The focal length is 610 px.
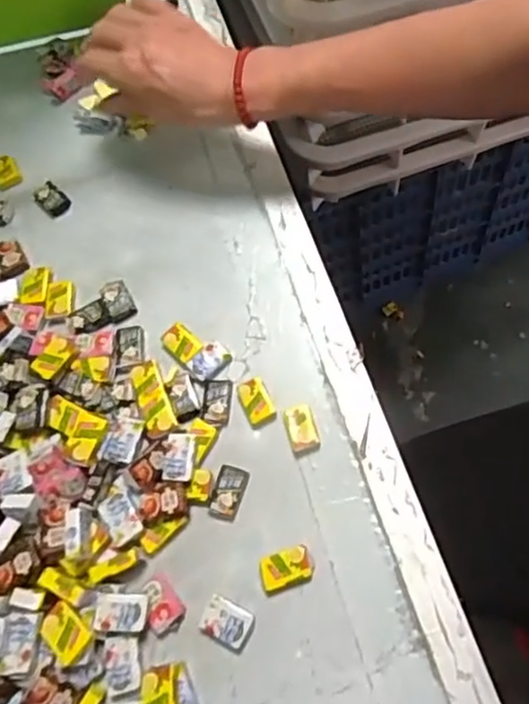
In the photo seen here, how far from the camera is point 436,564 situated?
37.1cm

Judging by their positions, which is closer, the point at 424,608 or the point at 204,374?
the point at 424,608

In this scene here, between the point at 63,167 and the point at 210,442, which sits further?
the point at 63,167

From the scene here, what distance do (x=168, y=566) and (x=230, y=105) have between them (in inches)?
11.00

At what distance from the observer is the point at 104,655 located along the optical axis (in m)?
0.391

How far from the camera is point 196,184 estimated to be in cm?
47.9

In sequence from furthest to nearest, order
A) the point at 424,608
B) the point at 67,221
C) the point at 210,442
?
1. the point at 67,221
2. the point at 210,442
3. the point at 424,608

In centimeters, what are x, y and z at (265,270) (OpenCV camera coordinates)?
(0.4, -6.3, 43.8)

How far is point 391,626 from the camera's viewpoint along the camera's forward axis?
1.220ft

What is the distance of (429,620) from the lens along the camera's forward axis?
365 millimetres

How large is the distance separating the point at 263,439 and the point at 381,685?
14.4cm

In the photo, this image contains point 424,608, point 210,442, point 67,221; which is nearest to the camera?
point 424,608

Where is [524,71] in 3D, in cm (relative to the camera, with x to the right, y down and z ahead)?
(15.1, -16.3, 30.8)

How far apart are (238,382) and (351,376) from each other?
7.3cm

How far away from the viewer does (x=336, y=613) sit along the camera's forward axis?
1.245 feet

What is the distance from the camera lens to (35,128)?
51.1 centimetres

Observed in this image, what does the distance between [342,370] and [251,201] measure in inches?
5.90

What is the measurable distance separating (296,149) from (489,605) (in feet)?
1.421

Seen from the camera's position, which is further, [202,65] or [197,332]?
[197,332]

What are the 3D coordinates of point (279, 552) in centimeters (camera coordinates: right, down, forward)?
(1.5, 10.7, 38.9)

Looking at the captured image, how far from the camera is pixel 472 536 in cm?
46.9

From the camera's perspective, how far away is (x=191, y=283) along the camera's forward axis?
44.9 centimetres

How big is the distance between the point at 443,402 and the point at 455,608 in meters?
0.731
